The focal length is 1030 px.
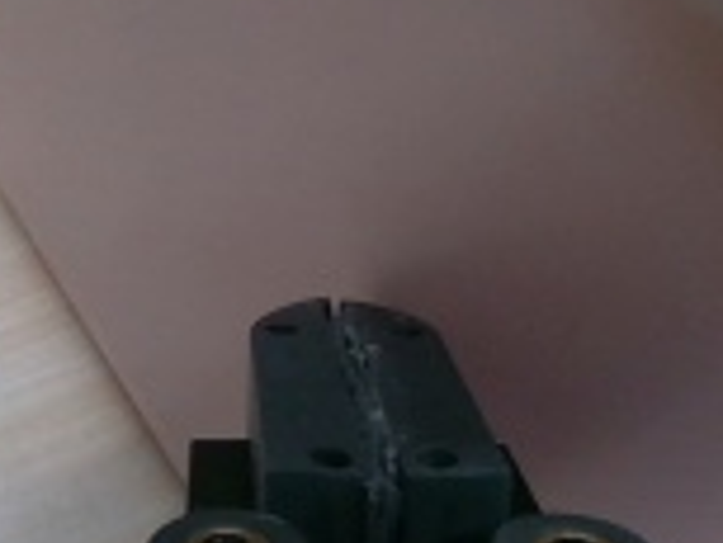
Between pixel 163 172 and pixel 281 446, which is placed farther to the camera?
pixel 163 172

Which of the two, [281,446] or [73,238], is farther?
[73,238]

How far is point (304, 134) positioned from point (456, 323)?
0.076ft

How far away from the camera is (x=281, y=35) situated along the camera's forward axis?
0.319 feet

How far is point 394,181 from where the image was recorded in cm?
9.3

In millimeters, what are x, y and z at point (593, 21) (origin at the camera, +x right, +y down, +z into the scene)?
(16, -17, 74)

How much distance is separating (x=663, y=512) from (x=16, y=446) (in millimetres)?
113

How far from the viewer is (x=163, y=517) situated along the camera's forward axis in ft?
0.539

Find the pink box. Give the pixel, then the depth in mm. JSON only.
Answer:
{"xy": [569, 129], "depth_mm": 79}

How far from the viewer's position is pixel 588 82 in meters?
0.076

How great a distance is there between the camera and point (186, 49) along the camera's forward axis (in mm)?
116

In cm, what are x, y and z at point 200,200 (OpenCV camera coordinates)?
(-2.1, -0.9, 13.1)

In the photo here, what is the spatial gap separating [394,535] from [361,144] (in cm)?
3.6

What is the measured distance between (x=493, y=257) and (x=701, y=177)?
0.067 ft

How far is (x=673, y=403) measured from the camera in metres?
0.081

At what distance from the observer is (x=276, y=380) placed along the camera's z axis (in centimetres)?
9.2

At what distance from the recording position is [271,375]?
93 millimetres

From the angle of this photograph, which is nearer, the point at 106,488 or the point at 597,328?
the point at 597,328
